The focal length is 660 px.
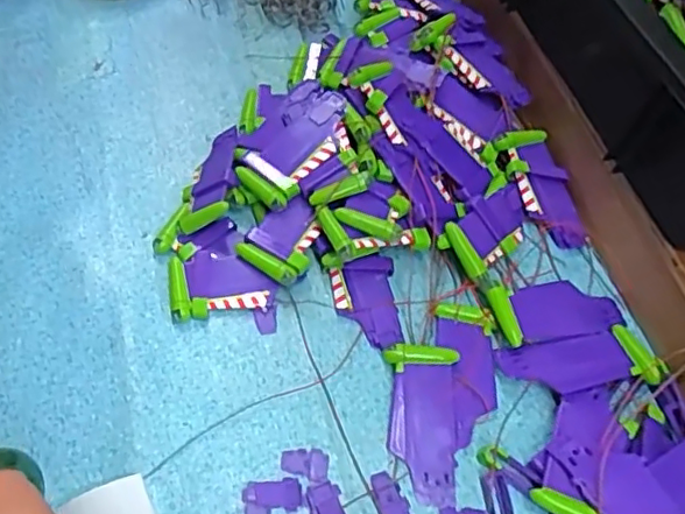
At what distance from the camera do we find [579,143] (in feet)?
1.569

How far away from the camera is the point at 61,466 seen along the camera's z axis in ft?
1.184

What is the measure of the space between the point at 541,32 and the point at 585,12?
0.057 meters

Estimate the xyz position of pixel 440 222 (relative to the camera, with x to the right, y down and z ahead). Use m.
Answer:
(0.061, -0.023, 0.446)

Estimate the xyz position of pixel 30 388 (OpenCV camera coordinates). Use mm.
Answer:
(-193, 82, 381)

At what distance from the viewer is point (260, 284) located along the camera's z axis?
1.403ft

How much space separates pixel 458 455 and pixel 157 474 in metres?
0.173

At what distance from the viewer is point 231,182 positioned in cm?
43.8

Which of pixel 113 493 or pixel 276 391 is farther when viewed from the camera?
pixel 276 391

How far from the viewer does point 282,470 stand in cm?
37.8

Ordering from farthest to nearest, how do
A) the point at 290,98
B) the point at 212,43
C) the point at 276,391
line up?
the point at 212,43
the point at 290,98
the point at 276,391

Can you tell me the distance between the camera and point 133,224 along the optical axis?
0.446 metres

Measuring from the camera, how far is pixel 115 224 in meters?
0.445

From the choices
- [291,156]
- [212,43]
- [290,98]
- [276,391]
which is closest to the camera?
[276,391]

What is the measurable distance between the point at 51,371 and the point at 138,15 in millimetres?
335

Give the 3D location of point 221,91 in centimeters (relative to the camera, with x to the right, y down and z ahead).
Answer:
(-9.8, -13.2, 51.3)

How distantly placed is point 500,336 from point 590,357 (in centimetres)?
5.2

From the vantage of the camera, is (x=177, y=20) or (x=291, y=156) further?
(x=177, y=20)

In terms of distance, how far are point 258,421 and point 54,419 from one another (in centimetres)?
12.3

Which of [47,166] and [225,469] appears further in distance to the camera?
[47,166]

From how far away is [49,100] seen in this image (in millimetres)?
493

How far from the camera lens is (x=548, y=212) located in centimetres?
47.9

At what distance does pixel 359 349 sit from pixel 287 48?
0.894 ft
